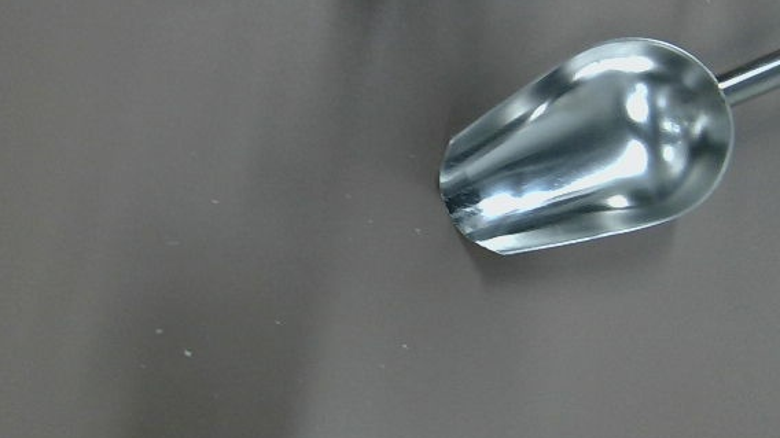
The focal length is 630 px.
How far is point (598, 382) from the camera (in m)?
0.350
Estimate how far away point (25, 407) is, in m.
0.342
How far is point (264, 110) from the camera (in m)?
0.369
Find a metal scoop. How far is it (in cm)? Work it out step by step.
Position in the image: (610, 144)
Edges: (441, 172), (730, 114)
Size in the image = √((730 − 441)² + (172 − 114)²) = 295 px
True size ≈ 15.2 cm
Distance from the camera = focal length × true size ÷ size in the image = 630 × 15.2 ÷ 295 = 32.5 cm
